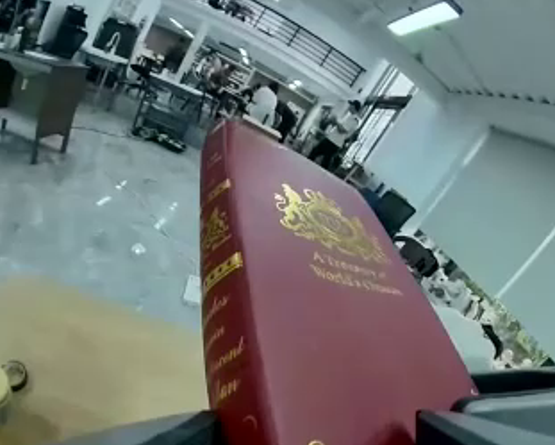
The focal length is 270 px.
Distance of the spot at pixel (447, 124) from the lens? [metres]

3.67

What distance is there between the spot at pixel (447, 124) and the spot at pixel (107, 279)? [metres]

4.56

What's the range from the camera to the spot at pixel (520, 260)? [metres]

1.98

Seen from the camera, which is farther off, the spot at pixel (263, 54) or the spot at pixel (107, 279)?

spot at pixel (263, 54)

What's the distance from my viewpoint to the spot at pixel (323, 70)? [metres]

6.38

